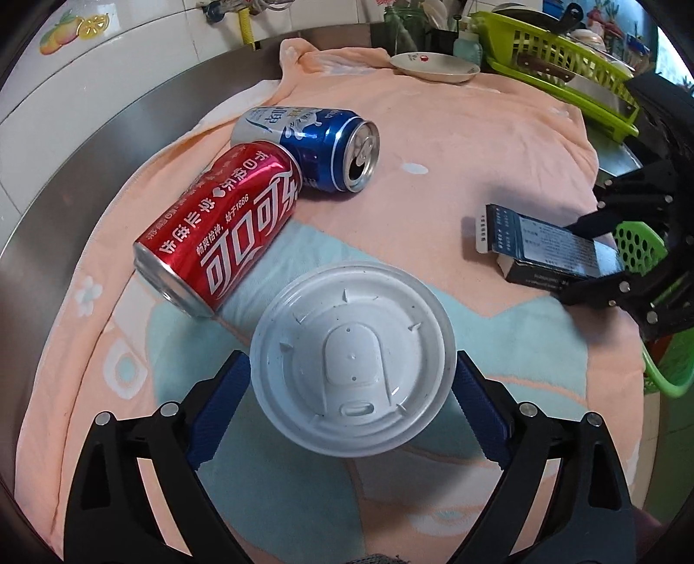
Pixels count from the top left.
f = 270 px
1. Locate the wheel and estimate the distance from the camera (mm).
Wheel not found
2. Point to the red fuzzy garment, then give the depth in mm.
Can't see any red fuzzy garment
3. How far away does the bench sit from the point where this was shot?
No bench in this image
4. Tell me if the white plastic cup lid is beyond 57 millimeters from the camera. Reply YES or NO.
YES
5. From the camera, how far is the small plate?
Approx. 403 millimeters
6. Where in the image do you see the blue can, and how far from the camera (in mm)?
(322, 148), 155 millimeters
